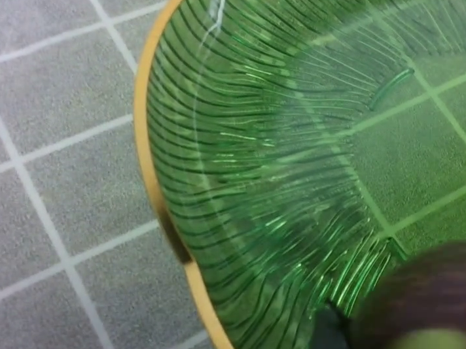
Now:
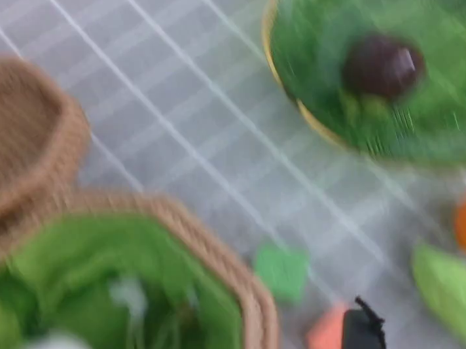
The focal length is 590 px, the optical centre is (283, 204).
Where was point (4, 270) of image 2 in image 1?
out of view
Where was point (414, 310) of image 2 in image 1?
out of view
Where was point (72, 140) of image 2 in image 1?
out of view
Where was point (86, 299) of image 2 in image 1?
out of view
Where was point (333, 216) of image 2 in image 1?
out of view
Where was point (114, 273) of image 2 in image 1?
out of view
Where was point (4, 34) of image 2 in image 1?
out of view
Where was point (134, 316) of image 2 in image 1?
out of view
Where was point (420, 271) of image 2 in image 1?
out of view
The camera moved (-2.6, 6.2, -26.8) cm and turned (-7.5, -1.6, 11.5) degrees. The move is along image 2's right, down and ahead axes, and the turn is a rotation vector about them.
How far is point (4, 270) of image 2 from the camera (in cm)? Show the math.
In image 1: out of view, so can't triangulate
Depth by eye ≈ 30.8 cm
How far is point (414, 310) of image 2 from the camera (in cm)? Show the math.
In image 1: out of view, so can't triangulate
Depth by eye ≈ 41.7 cm
